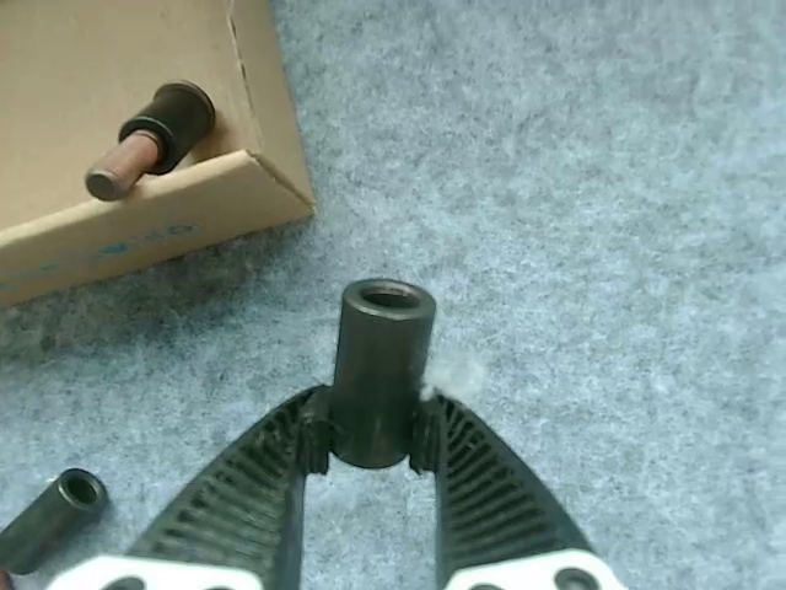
the upright sleeve grip opening	1.9 centimetres
the upright sleeve longest dimension	4.2 centimetres
